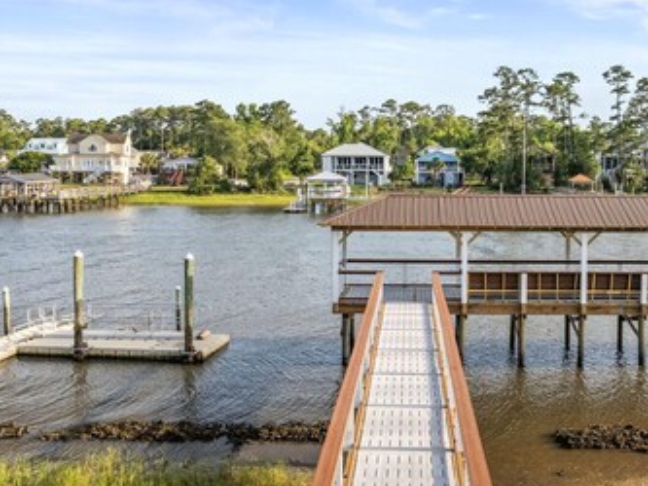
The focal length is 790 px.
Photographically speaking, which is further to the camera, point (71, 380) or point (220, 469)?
point (71, 380)

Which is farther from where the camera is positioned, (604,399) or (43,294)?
(43,294)

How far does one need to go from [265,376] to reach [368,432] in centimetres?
1270

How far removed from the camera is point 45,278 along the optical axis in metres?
38.4

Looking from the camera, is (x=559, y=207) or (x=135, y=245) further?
(x=135, y=245)

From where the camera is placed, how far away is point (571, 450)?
52.1 feet

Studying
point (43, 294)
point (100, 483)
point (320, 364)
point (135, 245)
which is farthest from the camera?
point (135, 245)

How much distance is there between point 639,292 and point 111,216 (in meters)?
62.6

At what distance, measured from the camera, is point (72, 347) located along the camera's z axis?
923 inches

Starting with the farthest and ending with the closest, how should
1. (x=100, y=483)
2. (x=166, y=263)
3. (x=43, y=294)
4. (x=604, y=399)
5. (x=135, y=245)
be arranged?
1. (x=135, y=245)
2. (x=166, y=263)
3. (x=43, y=294)
4. (x=604, y=399)
5. (x=100, y=483)

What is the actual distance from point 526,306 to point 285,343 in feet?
27.4

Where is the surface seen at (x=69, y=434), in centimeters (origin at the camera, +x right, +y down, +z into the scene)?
(-538, 407, 1761)

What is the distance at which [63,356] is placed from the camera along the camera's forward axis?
923 inches

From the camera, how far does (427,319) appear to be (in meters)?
15.0

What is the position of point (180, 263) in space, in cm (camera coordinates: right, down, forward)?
(-755, 106, 4291)

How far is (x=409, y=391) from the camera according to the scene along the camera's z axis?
1067cm

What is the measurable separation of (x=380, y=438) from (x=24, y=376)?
1557 centimetres

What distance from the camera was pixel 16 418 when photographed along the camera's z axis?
18.8 metres

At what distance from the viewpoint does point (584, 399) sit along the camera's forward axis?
19.0m

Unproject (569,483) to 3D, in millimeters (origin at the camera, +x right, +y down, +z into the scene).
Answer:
(4497, 4400, 14254)

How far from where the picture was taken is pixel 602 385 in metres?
20.0

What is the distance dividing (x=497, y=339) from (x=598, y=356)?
356cm

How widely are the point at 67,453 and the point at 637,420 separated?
12201 millimetres
